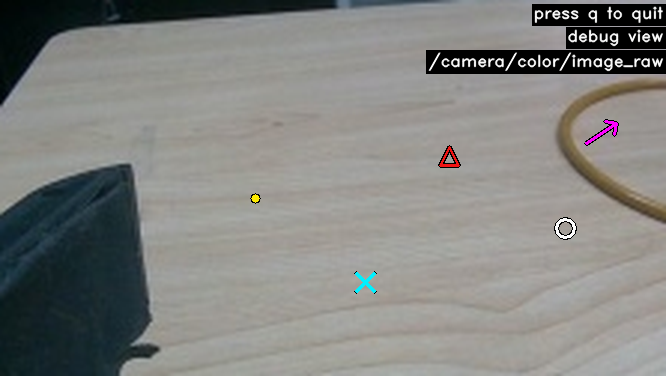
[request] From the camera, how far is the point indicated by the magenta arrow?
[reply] 31.0 cm
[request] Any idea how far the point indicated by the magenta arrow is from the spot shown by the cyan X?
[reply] 17.2 cm
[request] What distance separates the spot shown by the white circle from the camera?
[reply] 23.7 cm
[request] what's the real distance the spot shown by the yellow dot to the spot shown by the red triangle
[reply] 8.9 cm
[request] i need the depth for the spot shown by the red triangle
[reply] 29.0 cm
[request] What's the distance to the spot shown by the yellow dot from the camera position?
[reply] 26.9 cm
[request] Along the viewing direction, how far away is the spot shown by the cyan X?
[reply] 21.7 cm
